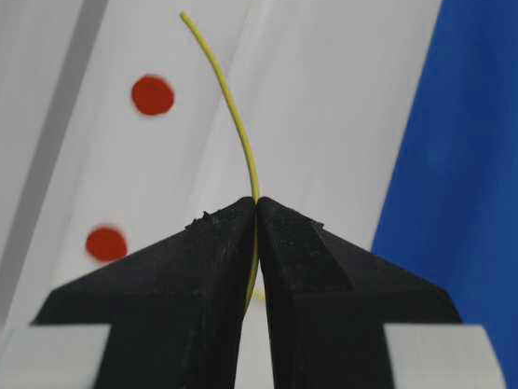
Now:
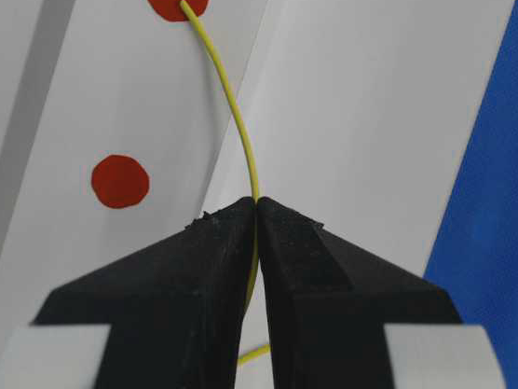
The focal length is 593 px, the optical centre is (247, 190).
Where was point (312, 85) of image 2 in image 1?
[295, 36]
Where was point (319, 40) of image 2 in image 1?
[299, 2]
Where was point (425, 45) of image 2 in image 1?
[380, 8]
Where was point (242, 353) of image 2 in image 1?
hidden
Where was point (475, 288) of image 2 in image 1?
[429, 204]
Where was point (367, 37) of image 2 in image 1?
[336, 1]
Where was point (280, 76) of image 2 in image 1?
[271, 28]
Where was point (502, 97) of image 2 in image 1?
[442, 51]
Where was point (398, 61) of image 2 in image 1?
[360, 19]
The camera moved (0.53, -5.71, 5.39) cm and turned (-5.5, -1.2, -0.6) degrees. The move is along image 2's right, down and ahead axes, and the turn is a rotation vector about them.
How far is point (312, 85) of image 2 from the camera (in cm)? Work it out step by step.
Same point in image 1: (295, 36)
Lens distortion: small
Without the rotation = (295, 36) rotated by (5.5, 1.2, 0.6) degrees = (311, -26)
Shift in y = -26 − 85 = -111 px
Pixels from centre = -26 − 190 = -216 px
Depth = (focal length × move down − pixels from centre × move ahead) / shift = (593 × (-5.71) − (-216) × 5.39) / (-111) = (-3386.03 − (-1164.24)) / (-111) = -2221.79 / (-111) = 20.0 cm
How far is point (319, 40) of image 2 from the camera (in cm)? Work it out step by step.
Same point in image 1: (299, 2)
Lens distortion: small
Without the rotation = (299, 2) rotated by (5.5, 1.2, 0.6) degrees = (316, -63)
Shift in y = -63 − 40 = -103 px
Pixels from centre = -63 − 190 = -253 px
Depth = (focal length × move down − pixels from centre × move ahead) / shift = (593 × (-5.71) − (-253) × 5.39) / (-103) = (-3386.03 − (-1363.67)) / (-103) = -2022.36 / (-103) = 19.6 cm
